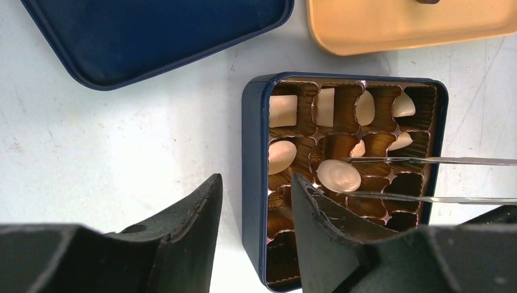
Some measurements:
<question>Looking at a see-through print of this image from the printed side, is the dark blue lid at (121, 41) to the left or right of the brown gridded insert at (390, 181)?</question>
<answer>Left.</answer>
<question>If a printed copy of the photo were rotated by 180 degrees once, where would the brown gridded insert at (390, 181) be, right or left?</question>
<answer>Left.</answer>
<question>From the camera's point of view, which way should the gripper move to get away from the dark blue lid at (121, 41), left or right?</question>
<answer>Right.</answer>
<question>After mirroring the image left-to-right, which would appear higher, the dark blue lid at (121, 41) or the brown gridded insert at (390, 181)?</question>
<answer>The dark blue lid.</answer>
